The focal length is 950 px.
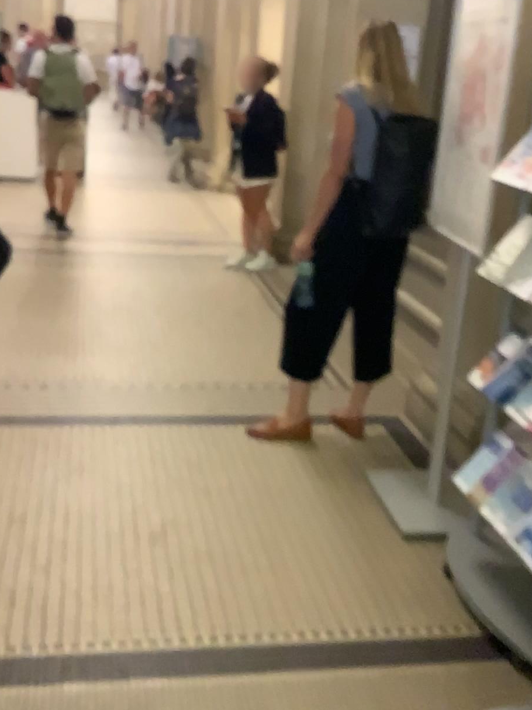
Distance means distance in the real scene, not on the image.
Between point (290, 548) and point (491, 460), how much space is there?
69 centimetres

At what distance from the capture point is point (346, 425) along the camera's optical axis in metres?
3.98

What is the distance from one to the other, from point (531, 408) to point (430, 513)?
988mm

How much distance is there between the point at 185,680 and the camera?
7.68ft

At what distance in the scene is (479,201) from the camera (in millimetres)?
2882

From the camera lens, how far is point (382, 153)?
3552 millimetres

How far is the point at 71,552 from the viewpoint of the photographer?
2.88m

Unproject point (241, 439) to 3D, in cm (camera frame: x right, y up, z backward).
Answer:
(-10, -34, -386)

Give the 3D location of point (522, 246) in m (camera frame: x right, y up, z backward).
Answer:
(0.71, 0.30, -2.61)

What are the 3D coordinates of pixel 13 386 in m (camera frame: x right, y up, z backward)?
(-1.13, -0.14, -4.25)

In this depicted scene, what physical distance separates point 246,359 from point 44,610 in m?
2.42

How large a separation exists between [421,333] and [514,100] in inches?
75.3

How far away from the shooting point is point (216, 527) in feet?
10.2

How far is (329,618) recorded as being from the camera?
2.65m

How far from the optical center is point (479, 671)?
247cm

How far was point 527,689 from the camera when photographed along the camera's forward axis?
2.40 m
